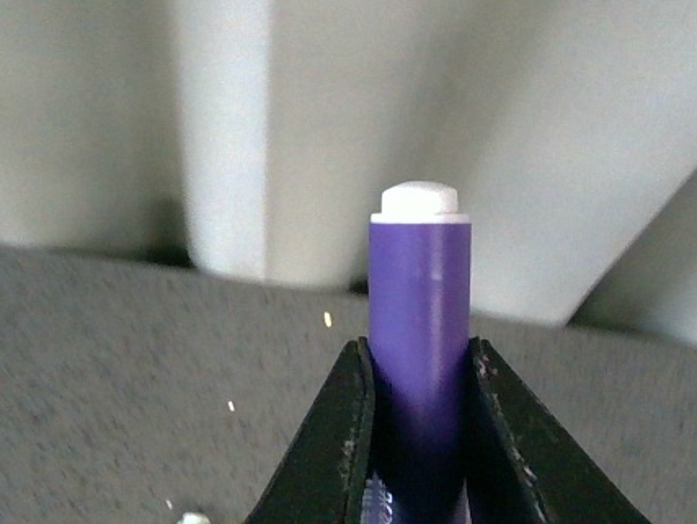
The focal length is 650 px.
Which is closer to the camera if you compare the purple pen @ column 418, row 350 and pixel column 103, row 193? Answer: Of the purple pen @ column 418, row 350 and pixel column 103, row 193, the lower depth value goes to the purple pen @ column 418, row 350.
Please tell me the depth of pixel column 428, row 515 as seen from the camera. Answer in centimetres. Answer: The camera sees pixel column 428, row 515 at a depth of 9.0 cm.
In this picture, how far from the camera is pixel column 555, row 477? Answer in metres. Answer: Along the camera's viewing axis, pixel column 555, row 477 is 0.071 m out.
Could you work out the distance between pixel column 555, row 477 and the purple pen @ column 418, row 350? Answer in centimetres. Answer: Going straight from pixel column 555, row 477 to the purple pen @ column 418, row 350 covers 2.6 cm.
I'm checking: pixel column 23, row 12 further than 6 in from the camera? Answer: Yes
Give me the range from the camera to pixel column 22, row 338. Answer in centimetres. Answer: Pixel column 22, row 338 sits 32.4 cm from the camera.
